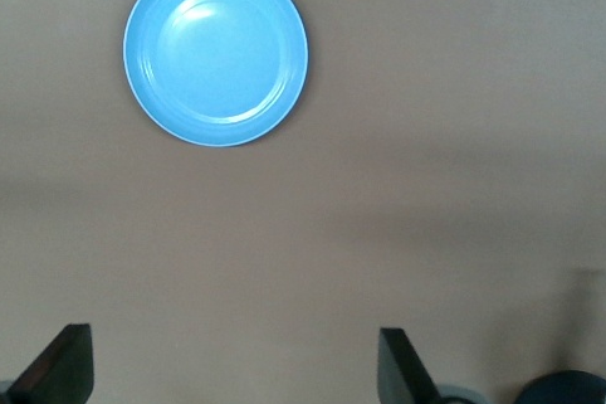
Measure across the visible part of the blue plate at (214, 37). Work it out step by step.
True span ~ 19.9 cm
Edge pixels: (123, 52), (307, 52)
Span in pixels = 307 - 123 = 184 px
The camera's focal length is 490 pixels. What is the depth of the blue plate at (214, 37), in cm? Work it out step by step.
Depth = focal length * true span / span in pixels = 490 * 19.9 / 184 = 53.0 cm
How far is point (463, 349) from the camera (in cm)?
63.7
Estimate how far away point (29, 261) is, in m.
0.617
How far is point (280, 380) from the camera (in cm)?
65.6
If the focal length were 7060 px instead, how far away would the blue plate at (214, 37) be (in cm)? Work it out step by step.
Depth = focal length * true span / span in pixels = 7060 * 19.9 / 184 = 763.6 cm
